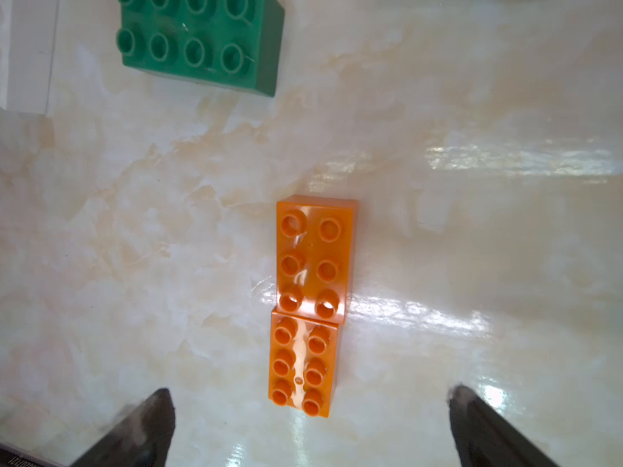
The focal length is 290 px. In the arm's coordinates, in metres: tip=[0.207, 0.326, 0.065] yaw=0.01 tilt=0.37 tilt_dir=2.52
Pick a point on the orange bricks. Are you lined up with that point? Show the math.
Orange bricks: pixel (307, 305)
Going straight down, the gripper lands at: (330, 350)
Offset right in the picture ≈ -0.011 m
Offset up in the picture ≈ 0.018 m
Picture right, in the arm's axes = (cos(yaw), sin(yaw)) = (cos(0.01), sin(0.01)) = (1.000, 0.010)
Picture up, in the arm's axes = (-sin(yaw), cos(yaw)) = (-0.010, 1.000)
Move = offset right * picture right + offset up * picture up = -0.011 * (1.000, 0.010) + 0.018 * (-0.010, 1.000) = (-0.011, 0.018) m
Target = tip + move = (0.207, 0.326) + (-0.011, 0.018) = (0.196, 0.344) m
Distance to move = sqrt((-0.011)^2 + 0.018^2) = 0.021 m
Lined up (within 0.02 m)? 0.021 >= 0.02, so no
